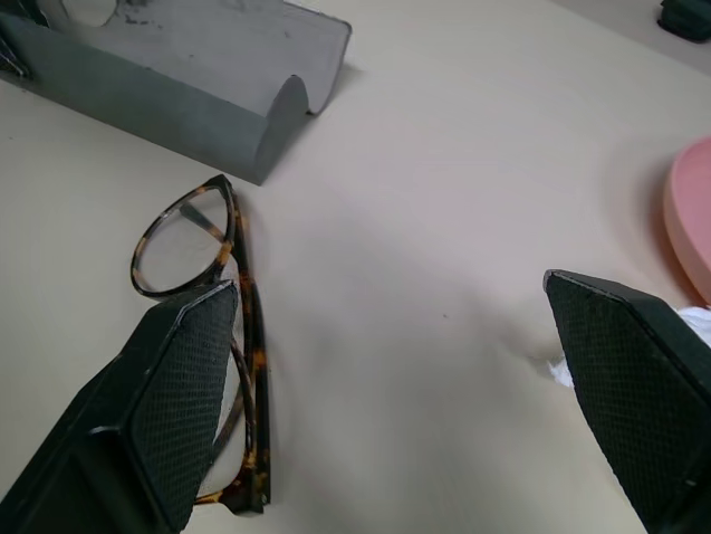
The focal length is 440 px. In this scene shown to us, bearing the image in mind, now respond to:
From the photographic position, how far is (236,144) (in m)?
0.200

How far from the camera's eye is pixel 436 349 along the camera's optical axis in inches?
6.84

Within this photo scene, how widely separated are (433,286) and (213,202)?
4.17 inches

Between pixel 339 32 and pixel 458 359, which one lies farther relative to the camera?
pixel 339 32

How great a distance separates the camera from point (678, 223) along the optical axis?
0.220 meters

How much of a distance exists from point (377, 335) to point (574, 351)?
0.296ft

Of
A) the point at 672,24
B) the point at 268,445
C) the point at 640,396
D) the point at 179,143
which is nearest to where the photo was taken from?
the point at 640,396

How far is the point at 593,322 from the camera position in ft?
0.271

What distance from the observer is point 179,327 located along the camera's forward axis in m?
0.071

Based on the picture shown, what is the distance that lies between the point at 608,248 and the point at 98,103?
26.6 cm

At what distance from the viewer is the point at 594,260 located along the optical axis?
220 millimetres

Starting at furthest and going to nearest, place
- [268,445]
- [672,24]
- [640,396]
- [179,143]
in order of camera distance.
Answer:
[672,24]
[179,143]
[268,445]
[640,396]

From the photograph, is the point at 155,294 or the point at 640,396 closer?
the point at 640,396

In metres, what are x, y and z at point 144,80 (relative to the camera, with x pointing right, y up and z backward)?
(-0.095, 0.084, -0.197)

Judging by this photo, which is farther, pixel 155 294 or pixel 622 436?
pixel 155 294

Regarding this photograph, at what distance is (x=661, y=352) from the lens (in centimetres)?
6.4

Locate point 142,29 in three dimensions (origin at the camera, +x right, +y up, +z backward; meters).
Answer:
(-0.130, 0.145, -0.265)

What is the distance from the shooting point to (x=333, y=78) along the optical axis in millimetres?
257

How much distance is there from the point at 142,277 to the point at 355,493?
0.367 feet

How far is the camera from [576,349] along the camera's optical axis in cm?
9.0

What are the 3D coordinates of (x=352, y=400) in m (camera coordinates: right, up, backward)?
(-0.001, -0.047, -0.156)

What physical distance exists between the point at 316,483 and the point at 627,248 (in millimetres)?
195

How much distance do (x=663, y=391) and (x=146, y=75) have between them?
216 mm
